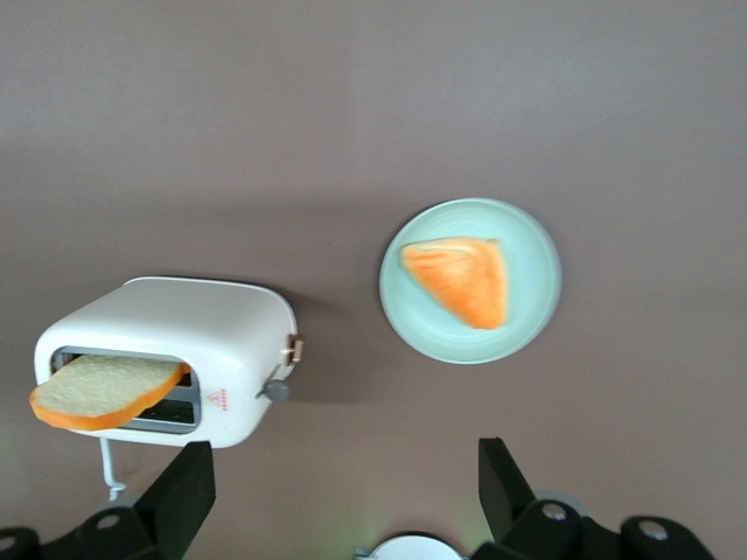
how far till the fingertips are even with the toaster
=> around 28.1 centimetres
Which way must you shift to be aligned with the toaster: left or right?
=> left
